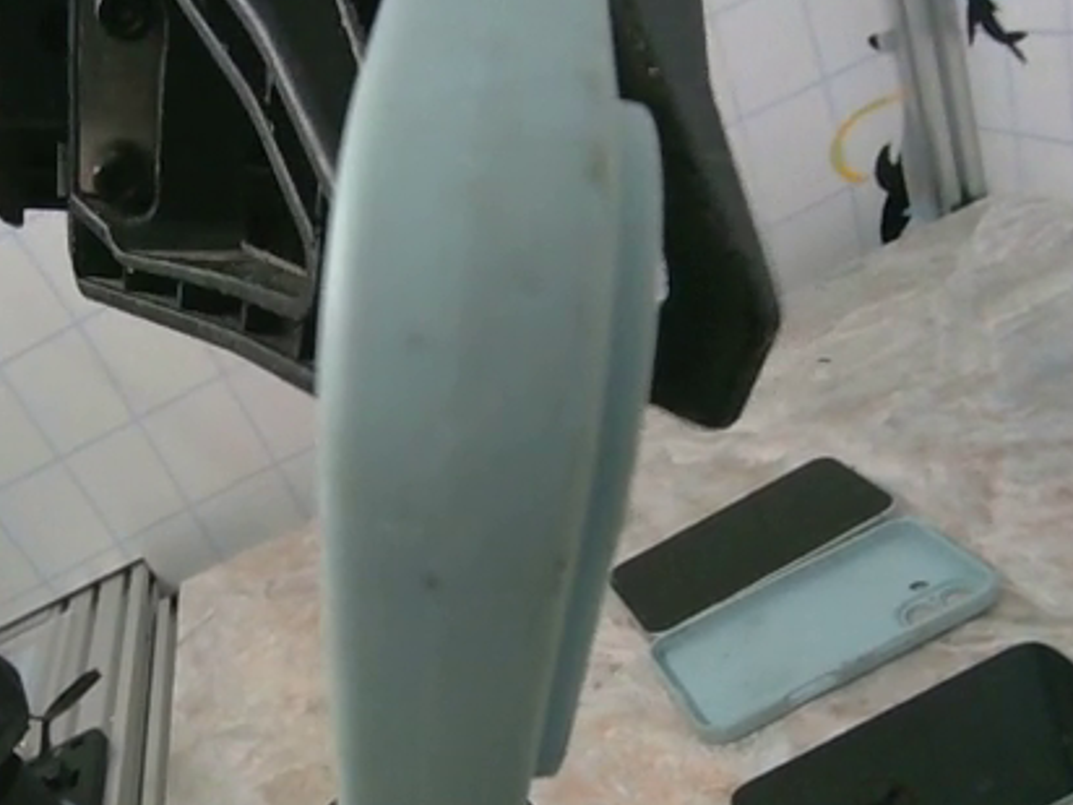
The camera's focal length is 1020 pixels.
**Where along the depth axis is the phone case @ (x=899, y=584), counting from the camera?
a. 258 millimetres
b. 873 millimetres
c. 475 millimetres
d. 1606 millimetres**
c. 475 millimetres

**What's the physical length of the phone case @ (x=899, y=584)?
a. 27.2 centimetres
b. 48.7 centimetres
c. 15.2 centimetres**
c. 15.2 centimetres

